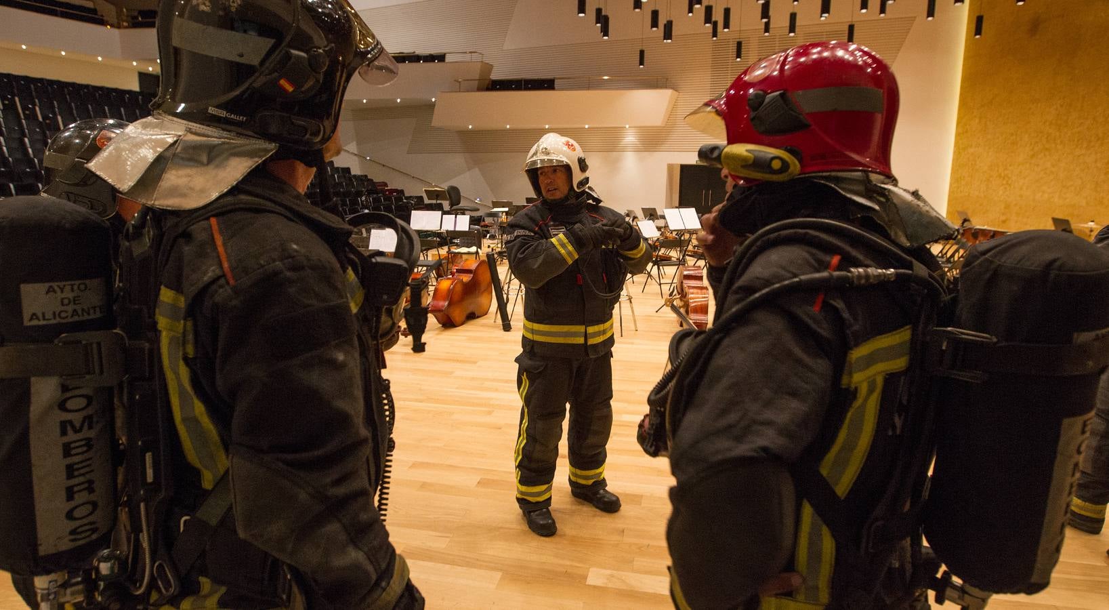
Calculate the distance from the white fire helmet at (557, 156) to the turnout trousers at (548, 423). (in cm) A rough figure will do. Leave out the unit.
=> 120
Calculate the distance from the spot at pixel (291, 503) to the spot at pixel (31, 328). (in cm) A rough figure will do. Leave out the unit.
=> 58
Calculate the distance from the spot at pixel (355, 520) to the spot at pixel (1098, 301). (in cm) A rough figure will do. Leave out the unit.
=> 139
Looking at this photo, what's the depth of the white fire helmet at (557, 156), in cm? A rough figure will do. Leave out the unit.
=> 311
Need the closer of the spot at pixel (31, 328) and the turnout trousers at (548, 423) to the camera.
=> spot at pixel (31, 328)
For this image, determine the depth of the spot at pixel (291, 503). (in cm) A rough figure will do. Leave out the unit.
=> 120
